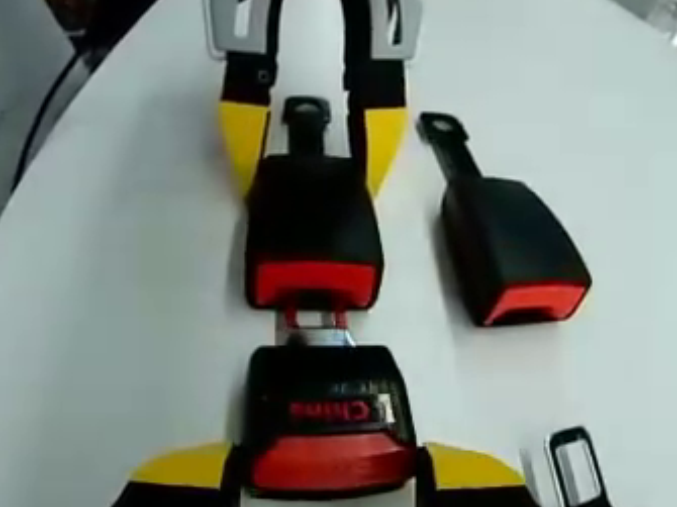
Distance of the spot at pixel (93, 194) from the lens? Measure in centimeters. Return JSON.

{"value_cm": 21.1}

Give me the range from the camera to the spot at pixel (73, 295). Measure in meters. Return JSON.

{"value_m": 0.170}

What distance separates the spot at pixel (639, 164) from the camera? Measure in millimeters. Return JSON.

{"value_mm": 311}

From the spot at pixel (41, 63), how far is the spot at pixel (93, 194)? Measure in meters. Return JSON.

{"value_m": 0.140}

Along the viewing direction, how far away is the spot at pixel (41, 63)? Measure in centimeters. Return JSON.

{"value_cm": 24.0}

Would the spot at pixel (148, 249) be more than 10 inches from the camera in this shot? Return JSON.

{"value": false}

